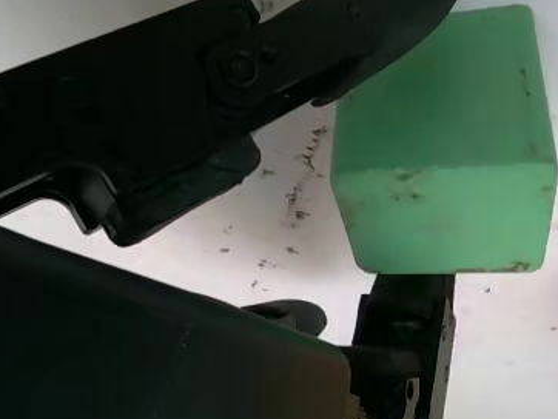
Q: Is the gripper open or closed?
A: Open, with its jaws apart.
Q: What is the distance between the camera and the green block near (x=444, y=156), in centimetres? A rough figure will do.
A: 12
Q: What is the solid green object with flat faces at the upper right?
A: Block
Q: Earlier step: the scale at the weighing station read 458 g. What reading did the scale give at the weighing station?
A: The scale read 458 g.
Q: distance the green block near (x=444, y=156) and point (x=551, y=270)
Give it in centimetres. A rough figure will do.
A: 16
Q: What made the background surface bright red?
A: It's whitish, not red.
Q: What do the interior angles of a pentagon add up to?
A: The interior angles of a pentagon add up to 540 degrees.
